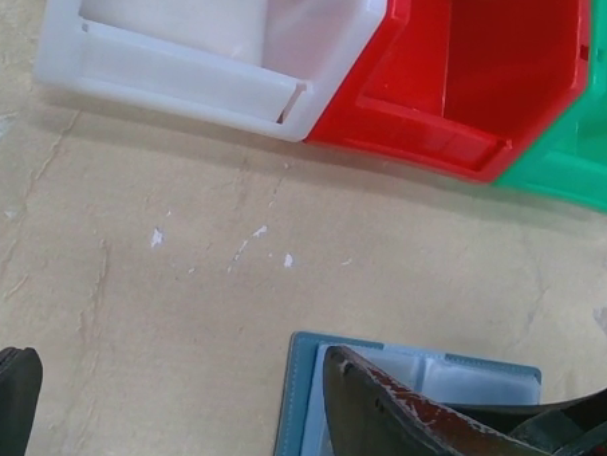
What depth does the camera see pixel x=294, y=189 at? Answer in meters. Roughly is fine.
About 0.30 meters.
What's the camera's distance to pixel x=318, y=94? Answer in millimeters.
About 249 millimeters.
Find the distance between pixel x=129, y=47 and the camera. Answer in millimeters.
About 207 millimeters.
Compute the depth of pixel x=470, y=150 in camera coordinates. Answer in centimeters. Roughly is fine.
About 31 centimeters.
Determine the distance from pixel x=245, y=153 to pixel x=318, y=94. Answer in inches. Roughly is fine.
About 2 inches.
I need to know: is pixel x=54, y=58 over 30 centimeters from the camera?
No.
